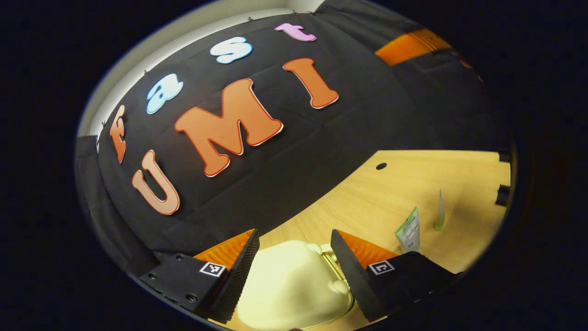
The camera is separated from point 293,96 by 53.3 centimeters.
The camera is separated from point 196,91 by 41.1 centimeters.
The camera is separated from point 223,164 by 51.5 centimeters.
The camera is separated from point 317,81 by 52.4 centimeters.
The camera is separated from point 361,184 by 58.9 centimeters.
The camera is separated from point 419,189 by 34.6 centimeters.
